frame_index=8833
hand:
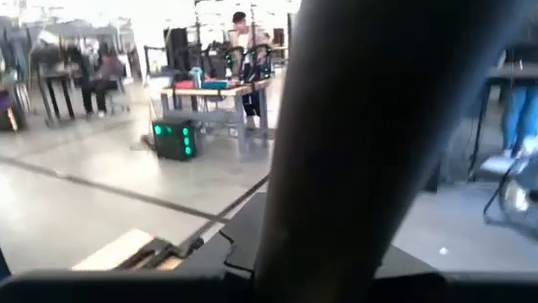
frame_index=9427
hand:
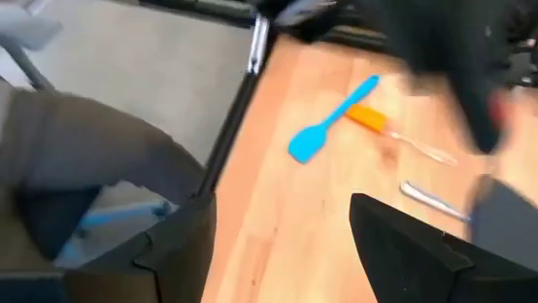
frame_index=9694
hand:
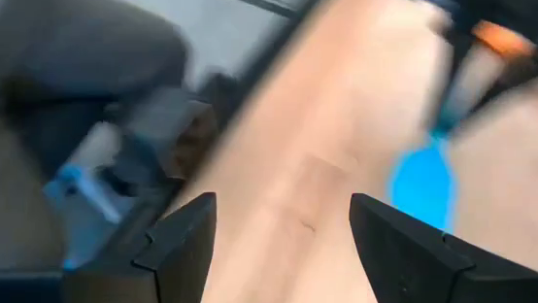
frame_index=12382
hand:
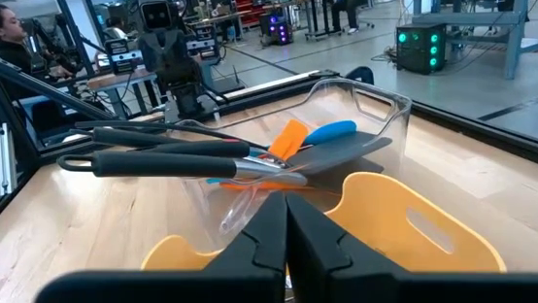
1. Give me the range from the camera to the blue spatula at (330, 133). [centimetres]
The distance between the lens and the blue spatula at (330, 133) is 42 centimeters.
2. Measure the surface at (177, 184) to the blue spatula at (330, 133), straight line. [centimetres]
A string stretched from the surface at (177, 184) to the blue spatula at (330, 133) would measure 24 centimeters.
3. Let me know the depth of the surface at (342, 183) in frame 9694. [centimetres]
As far as I can tell, the surface at (342, 183) in frame 9694 is 24 centimeters from the camera.
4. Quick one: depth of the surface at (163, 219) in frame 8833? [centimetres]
Relative to the camera, the surface at (163, 219) in frame 8833 sits at a depth of 254 centimeters.
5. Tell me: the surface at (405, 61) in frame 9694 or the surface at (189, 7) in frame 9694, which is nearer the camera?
Of the surface at (405, 61) in frame 9694 and the surface at (189, 7) in frame 9694, the lower depth value goes to the surface at (405, 61) in frame 9694.
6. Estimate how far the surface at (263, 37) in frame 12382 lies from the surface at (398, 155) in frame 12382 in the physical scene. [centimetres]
In the real scene, the surface at (398, 155) in frame 12382 and the surface at (263, 37) in frame 12382 are separated by 481 centimeters, point to point.
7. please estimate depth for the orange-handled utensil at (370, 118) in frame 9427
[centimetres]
Along the camera's viewing axis, the orange-handled utensil at (370, 118) in frame 9427 is 49 centimeters out.
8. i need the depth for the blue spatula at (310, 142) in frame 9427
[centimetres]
The picture puts the blue spatula at (310, 142) in frame 9427 at a depth of 47 centimeters.
